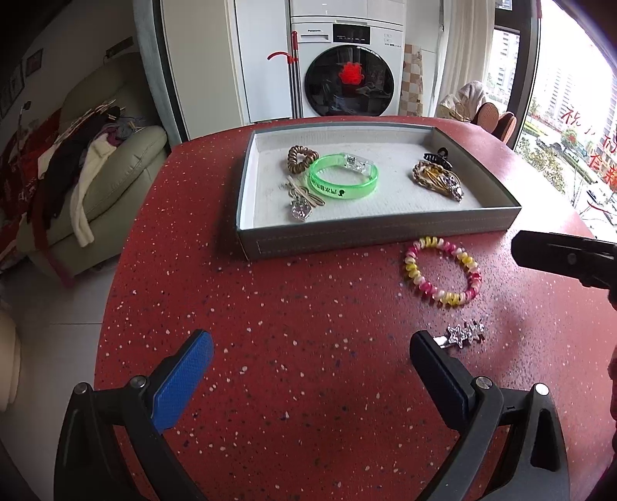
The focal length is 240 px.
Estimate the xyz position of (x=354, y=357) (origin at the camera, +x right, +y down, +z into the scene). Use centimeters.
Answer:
(2.8, 6.0, 14.1)

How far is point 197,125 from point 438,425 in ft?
3.78

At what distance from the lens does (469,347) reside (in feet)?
0.45

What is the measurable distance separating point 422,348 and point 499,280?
0.479ft

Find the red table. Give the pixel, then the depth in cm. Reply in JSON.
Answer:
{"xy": [270, 308], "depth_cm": 16.6}

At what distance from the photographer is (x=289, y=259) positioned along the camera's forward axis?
19.2 cm

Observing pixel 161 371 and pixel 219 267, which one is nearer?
pixel 161 371

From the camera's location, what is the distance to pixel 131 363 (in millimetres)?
138

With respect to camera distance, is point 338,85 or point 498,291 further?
point 338,85

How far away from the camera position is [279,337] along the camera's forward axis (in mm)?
153

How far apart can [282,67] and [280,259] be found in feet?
4.04

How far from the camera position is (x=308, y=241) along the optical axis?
0.592 ft

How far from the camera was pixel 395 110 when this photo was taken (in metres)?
1.12

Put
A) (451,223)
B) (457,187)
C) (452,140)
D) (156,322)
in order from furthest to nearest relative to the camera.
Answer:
(452,140) > (457,187) > (451,223) > (156,322)

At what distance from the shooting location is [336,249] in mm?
194

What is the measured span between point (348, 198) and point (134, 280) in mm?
230

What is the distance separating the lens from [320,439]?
0.11m

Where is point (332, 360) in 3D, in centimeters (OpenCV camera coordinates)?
(1.3, 6.1, 14.1)
